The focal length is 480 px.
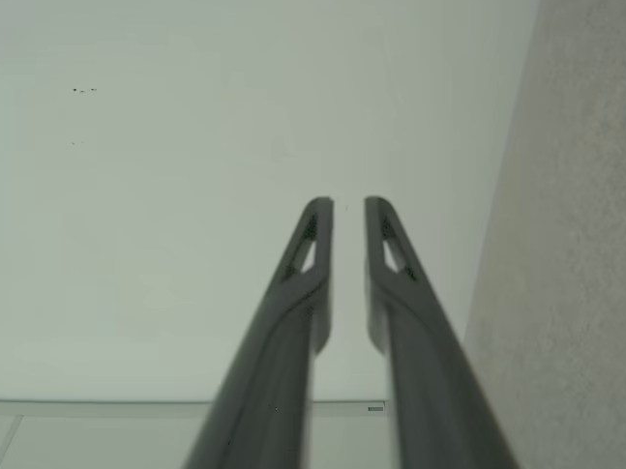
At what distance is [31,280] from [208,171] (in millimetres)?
364

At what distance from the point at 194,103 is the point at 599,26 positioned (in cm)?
49.0

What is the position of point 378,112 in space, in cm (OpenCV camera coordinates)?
(8.5, -15.9, 59.6)

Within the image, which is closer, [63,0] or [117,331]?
[63,0]

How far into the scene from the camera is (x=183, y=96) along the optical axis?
0.599m

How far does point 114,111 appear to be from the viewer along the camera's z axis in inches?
24.02

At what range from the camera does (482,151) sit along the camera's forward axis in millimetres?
620

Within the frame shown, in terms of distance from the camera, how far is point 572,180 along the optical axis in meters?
0.261

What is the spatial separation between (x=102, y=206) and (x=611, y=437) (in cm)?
65.4

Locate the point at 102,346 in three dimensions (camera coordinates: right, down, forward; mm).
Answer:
(-364, 192, 856)

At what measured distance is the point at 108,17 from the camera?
540mm

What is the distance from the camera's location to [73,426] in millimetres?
850

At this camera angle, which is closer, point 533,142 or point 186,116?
point 533,142

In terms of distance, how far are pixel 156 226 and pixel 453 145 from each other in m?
0.437

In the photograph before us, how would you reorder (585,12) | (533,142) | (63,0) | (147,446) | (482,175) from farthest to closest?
(147,446) > (482,175) > (63,0) > (533,142) > (585,12)

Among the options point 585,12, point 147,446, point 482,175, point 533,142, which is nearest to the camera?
point 585,12

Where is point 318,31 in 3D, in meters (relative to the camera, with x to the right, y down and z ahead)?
(0.006, -0.240, 0.536)

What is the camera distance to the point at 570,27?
25.6cm

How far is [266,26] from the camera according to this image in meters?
0.538

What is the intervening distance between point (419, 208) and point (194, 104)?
1.138 ft

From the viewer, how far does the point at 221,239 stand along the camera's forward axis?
2.320ft

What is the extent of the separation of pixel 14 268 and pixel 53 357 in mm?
202

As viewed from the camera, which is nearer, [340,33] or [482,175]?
[340,33]
